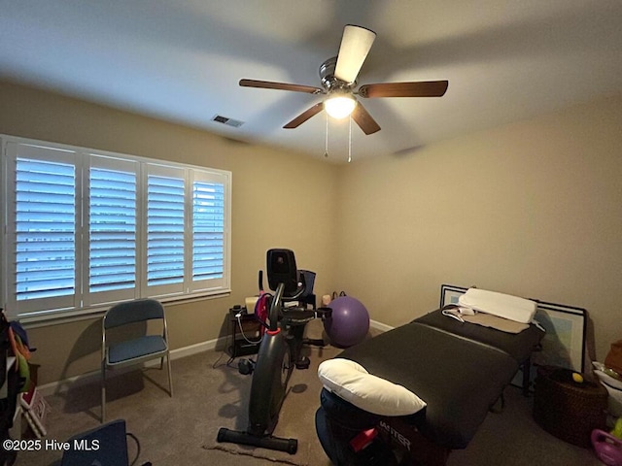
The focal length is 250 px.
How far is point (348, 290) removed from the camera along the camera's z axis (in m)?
4.03

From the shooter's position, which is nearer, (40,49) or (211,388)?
(40,49)

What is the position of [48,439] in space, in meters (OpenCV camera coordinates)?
(-1.72, 1.35, 1.66)

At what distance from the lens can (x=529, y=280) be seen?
2350 millimetres

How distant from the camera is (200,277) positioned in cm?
285

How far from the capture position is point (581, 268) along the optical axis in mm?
2082

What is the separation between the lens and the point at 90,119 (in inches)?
87.6

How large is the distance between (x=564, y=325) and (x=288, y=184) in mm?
3182

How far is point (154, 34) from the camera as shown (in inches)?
56.1

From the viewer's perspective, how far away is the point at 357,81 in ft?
5.80

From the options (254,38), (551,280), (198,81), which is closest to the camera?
(254,38)

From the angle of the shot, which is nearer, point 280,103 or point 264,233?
point 280,103

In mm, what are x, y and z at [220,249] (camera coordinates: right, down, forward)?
(-1074, 190, 2990)

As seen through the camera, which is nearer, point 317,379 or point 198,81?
point 198,81

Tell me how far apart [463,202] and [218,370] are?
311cm

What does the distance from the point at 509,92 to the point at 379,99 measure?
95 cm

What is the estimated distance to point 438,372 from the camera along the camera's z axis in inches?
55.0

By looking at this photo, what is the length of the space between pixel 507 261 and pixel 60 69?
13.1ft

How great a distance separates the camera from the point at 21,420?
1.61 metres

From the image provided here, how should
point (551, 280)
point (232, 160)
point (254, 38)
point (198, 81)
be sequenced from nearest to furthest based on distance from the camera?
1. point (254, 38)
2. point (198, 81)
3. point (551, 280)
4. point (232, 160)

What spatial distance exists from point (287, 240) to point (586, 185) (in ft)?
9.95

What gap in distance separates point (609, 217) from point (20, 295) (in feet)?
15.0

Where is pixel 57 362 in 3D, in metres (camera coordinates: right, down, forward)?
(-2.11, 1.08, 2.11)
